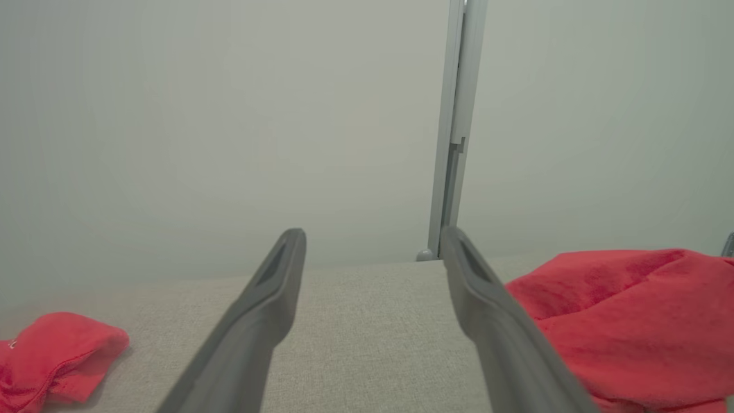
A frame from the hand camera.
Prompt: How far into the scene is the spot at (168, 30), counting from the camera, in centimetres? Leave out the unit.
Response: 54.5

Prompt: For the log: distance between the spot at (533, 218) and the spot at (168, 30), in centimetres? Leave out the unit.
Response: 82.9

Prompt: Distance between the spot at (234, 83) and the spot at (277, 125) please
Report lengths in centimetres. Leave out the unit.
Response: 9.9

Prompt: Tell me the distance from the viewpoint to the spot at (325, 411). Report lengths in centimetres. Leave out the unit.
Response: 24.2

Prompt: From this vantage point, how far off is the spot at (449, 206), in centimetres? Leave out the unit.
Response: 76.9

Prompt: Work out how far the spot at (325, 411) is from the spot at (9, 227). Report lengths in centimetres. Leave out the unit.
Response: 69.9

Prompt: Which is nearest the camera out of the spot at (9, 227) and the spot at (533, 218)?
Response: spot at (9, 227)

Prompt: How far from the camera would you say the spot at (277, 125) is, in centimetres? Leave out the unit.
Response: 63.1

